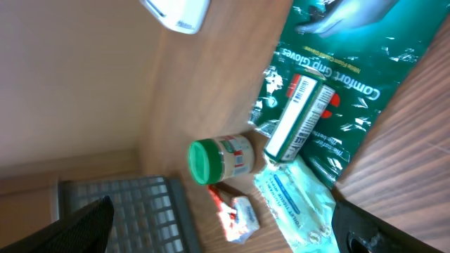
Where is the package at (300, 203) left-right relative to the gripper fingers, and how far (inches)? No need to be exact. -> To line the gripper up with the package at (300, 203), it needs to move 3 inches right.
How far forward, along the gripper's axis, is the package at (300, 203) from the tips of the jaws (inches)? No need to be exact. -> In the gripper's forward direction, the gap from the tips to the package at (300, 203) measures 5 inches.
